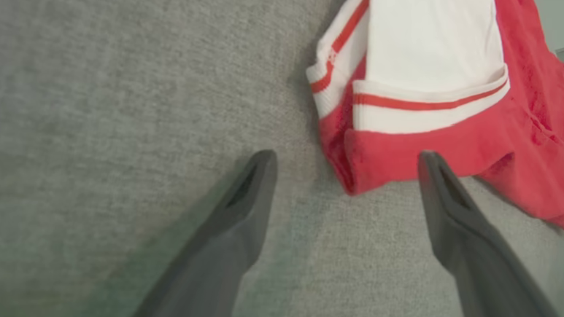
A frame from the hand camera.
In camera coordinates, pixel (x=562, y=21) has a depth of 0.906 m.
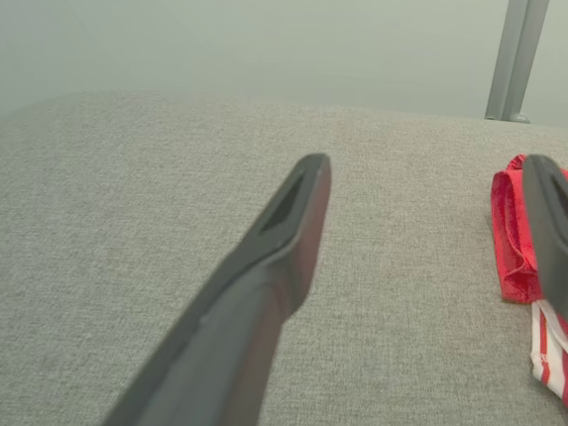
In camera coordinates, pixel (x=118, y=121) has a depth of 0.477 m.
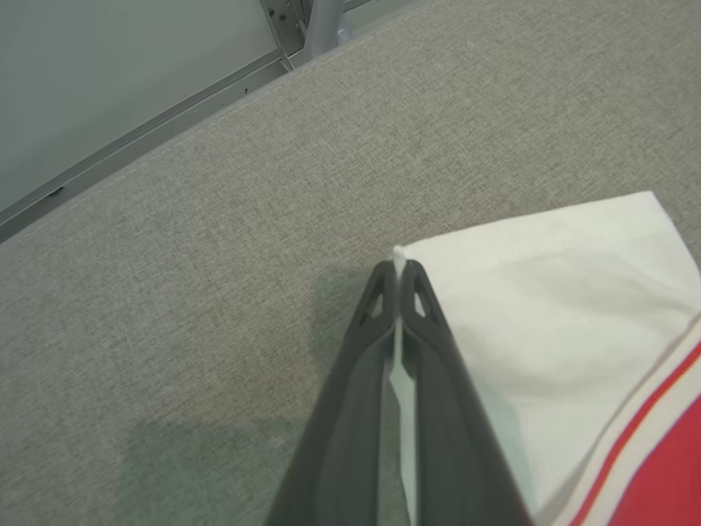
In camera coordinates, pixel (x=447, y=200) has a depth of 0.151 m.
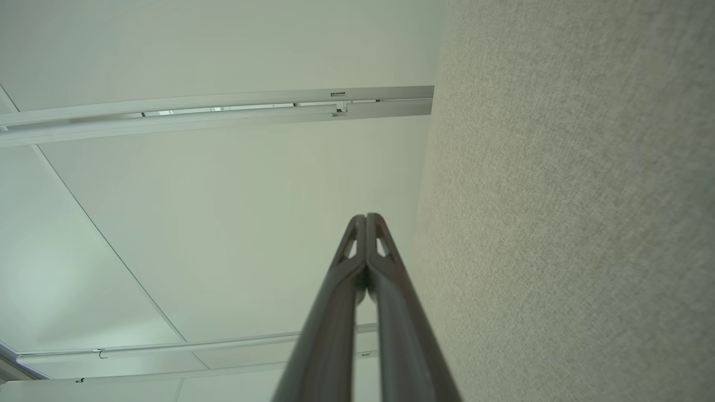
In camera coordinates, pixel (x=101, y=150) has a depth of 0.676 m.
